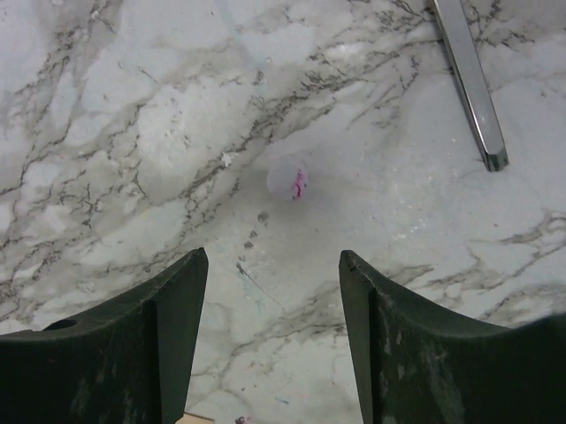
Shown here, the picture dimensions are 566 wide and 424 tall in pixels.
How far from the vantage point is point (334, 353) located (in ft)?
0.731

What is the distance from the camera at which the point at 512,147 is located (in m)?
0.177

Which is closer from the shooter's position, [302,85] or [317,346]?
[302,85]

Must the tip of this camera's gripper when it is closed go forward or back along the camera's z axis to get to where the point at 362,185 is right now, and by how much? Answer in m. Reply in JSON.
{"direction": "forward", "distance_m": 0.038}

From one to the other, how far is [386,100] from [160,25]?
0.116 meters

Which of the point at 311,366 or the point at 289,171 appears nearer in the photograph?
the point at 289,171

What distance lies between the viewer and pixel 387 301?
8.9cm

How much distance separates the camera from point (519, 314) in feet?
0.683

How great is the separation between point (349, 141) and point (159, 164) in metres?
0.103

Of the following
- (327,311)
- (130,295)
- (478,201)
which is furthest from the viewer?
(327,311)

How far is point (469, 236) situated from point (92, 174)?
0.214m

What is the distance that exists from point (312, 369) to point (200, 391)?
8.0 centimetres

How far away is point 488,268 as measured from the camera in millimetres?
199

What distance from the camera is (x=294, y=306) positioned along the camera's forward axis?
8.37 inches

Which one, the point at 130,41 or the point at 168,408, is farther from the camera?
the point at 130,41

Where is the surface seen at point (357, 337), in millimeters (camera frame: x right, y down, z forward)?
(24, 41, 116)

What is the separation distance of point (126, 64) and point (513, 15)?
18.7 centimetres

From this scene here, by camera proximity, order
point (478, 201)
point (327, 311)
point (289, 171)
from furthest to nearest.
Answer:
point (327, 311) → point (478, 201) → point (289, 171)

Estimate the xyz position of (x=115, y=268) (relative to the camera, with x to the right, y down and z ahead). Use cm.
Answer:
(-10.4, 3.3, 21.0)

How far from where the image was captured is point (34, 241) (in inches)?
8.13

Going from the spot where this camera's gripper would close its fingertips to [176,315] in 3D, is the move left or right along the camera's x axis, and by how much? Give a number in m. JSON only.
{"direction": "left", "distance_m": 0.029}

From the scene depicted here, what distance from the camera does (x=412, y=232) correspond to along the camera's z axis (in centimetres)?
19.4

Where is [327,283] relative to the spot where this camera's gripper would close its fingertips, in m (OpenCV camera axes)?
(0.031, 0.022, 0.058)

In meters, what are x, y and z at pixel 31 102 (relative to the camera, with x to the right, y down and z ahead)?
(-0.134, -0.059, 0.181)

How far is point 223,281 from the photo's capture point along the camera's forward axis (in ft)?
0.687

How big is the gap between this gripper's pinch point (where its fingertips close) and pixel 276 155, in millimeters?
62

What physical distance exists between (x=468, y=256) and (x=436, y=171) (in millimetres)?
55
